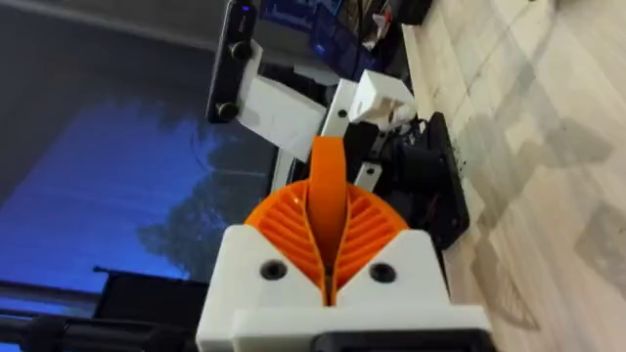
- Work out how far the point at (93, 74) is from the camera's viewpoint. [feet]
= 8.5
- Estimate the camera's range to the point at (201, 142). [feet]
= 8.2
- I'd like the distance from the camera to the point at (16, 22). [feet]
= 8.7
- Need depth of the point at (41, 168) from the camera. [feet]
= 6.8
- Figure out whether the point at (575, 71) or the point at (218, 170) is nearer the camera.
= point at (575, 71)
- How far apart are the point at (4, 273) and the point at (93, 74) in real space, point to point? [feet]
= 4.9
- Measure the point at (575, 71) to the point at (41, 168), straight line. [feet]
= 8.3
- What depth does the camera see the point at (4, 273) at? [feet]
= 5.6
